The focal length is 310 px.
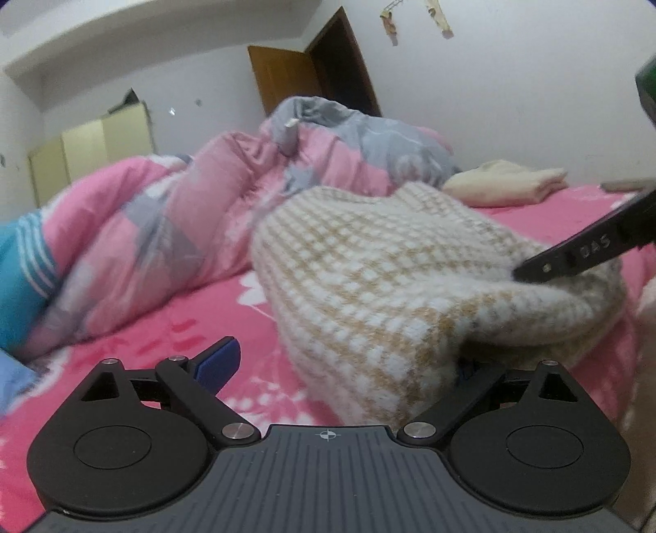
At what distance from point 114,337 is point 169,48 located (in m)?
2.79

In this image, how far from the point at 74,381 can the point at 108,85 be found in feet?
9.19

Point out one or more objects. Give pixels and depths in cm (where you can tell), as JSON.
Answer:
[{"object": "checked sweater", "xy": [369, 278], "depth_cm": 17.6}, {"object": "pink bedsheet", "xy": [212, 311]}]

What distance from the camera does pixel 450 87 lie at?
4.806ft

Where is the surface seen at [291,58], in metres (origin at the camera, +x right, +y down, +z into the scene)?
(-0.347, -1.960, 2.358)

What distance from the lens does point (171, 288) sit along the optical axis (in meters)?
0.56

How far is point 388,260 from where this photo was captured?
18.6 centimetres

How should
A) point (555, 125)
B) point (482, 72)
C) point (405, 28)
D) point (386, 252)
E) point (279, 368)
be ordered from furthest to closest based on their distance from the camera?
point (405, 28), point (482, 72), point (555, 125), point (279, 368), point (386, 252)

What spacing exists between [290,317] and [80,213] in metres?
0.59

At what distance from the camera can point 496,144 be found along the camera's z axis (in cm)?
138.2

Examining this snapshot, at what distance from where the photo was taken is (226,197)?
0.66m

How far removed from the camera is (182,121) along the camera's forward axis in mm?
2216

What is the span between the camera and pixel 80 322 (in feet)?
1.54

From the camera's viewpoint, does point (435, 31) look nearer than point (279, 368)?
No

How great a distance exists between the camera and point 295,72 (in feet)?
7.89

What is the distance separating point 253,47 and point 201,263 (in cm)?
243.4

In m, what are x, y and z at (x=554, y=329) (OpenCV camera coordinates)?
(0.109, 0.028, 0.118)

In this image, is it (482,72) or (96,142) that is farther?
(96,142)
